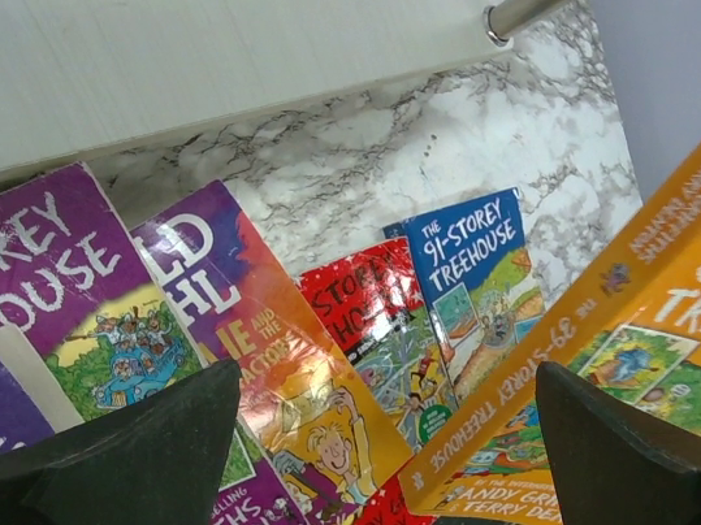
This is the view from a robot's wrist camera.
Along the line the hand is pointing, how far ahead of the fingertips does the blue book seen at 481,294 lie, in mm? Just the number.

193

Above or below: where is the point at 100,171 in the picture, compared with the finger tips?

above

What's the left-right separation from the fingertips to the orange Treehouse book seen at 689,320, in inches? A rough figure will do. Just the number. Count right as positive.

4

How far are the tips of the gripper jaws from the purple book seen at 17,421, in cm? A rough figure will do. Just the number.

14

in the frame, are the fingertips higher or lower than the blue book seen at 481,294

lower

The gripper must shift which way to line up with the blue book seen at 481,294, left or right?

right

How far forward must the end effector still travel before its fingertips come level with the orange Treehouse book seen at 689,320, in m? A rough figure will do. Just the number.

0.03

